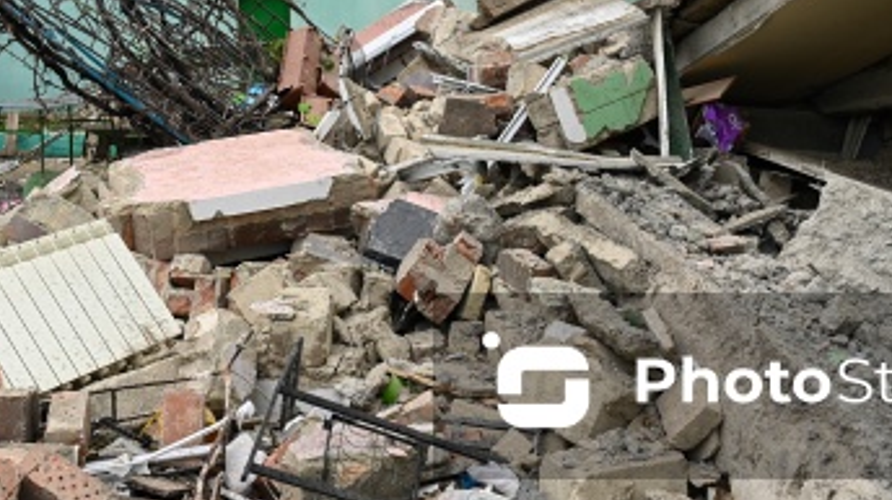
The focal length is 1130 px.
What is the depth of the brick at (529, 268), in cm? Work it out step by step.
Opposite edges: (497, 275), (555, 275)
Actual size ≈ 27.6 cm
Apparent size = 555 - 497 = 58 px
Distance = focal length * actual size / apparent size = 1130 * 27.6 / 58 = 537.7 cm
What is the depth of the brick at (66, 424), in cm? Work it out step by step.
Opposite edges: (79, 390), (80, 451)
Actual size ≈ 25.1 cm
Apparent size = sqrt((80 - 79)^2 + (451 - 390)^2) = 61 px
Distance = focal length * actual size / apparent size = 1130 * 25.1 / 61 = 465.0 cm
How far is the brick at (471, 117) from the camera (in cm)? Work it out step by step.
Opposite edges: (438, 118), (497, 118)
Actual size ≈ 36.8 cm
Apparent size = 497 - 438 = 59 px
Distance = focal length * actual size / apparent size = 1130 * 36.8 / 59 = 704.8 cm
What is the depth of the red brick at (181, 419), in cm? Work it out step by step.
Opposite edges: (181, 387), (181, 440)
Actual size ≈ 22.2 cm
Apparent size = 440 - 387 = 53 px
Distance = focal length * actual size / apparent size = 1130 * 22.2 / 53 = 473.3 cm
